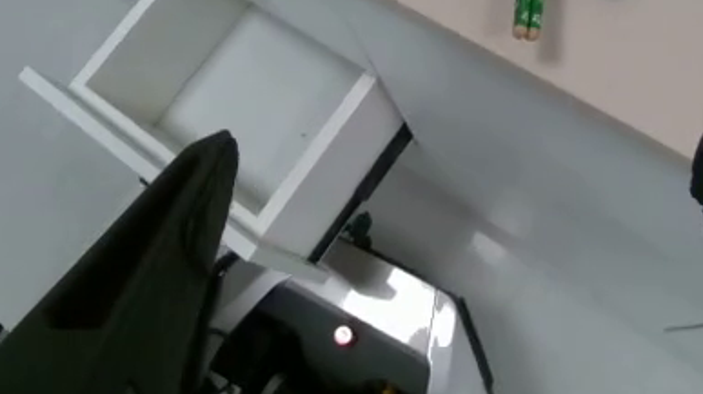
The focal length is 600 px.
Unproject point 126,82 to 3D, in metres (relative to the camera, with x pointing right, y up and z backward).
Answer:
(-0.277, 0.143, -0.767)

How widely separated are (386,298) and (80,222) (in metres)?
0.794

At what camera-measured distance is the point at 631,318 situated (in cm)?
90.8

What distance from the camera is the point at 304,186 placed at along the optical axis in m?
0.618

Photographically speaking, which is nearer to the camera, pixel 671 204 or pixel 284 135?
pixel 671 204

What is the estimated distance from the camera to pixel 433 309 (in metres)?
0.806

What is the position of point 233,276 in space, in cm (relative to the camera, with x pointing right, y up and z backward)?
(-17.1, -11.8, -91.1)

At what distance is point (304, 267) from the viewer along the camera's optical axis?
694 millimetres

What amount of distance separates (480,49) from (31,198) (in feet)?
4.360

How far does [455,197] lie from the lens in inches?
40.28

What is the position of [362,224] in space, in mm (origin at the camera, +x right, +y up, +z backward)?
(20, -45, -985)

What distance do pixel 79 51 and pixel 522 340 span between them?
112.1 centimetres

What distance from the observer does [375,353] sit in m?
0.824

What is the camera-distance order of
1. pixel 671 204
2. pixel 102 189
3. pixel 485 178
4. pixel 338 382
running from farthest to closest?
pixel 102 189 > pixel 338 382 > pixel 485 178 > pixel 671 204

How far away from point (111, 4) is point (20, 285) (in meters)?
0.640

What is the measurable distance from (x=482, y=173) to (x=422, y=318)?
24.1 cm

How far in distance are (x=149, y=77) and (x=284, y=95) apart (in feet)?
0.565

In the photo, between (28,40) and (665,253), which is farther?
(28,40)

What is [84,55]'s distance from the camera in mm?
1369

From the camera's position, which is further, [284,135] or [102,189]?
[102,189]

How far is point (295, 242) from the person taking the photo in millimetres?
683

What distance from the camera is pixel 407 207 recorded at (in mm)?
1065

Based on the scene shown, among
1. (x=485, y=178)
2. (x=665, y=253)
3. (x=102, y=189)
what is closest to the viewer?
(x=665, y=253)
